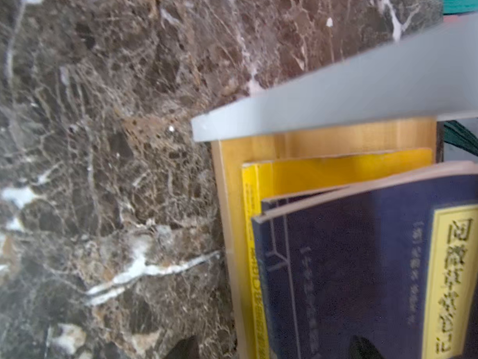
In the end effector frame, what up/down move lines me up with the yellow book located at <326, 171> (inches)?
up: 1.5 inches
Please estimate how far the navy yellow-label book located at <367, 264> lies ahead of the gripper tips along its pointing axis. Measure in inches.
about 1.2 inches
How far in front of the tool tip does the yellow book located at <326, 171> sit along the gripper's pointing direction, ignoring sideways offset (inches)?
about 2.7 inches
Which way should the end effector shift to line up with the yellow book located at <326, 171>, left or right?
right
